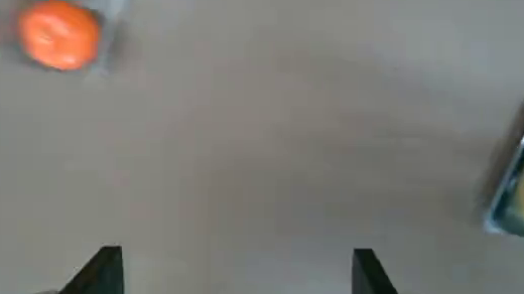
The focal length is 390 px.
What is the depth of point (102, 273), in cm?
12.3
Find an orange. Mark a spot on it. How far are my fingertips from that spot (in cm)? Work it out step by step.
Where the fingertips would meet: pixel (240, 254), depth ≈ 15.6 cm
Orange: pixel (60, 31), depth ≈ 42.9 cm
Ahead = object depth - fingertip depth = 42.9 - 15.6 = 27.3 cm
Right of the fingertips ≈ -21.2 cm
Down from the fingertips ≈ -15.6 cm
Total distance = √(ahead² + right² + down²) = √(27.3² + (-21.2)² + (-15.6)²) = 37.9 cm
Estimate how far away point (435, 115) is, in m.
0.551
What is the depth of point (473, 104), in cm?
54.9
